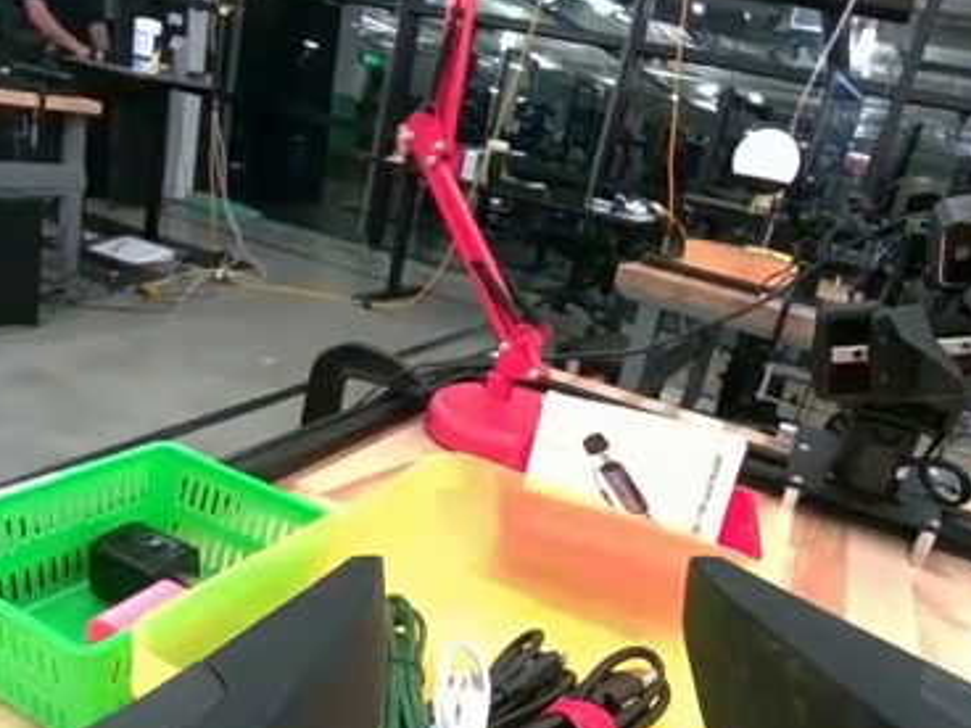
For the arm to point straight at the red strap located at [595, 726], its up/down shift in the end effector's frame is 16.8cm down.
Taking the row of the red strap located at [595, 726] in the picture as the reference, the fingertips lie above it.
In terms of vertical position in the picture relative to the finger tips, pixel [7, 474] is further up.
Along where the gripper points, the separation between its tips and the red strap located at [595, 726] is 19.0cm.
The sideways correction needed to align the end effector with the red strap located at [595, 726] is 4.3cm right.
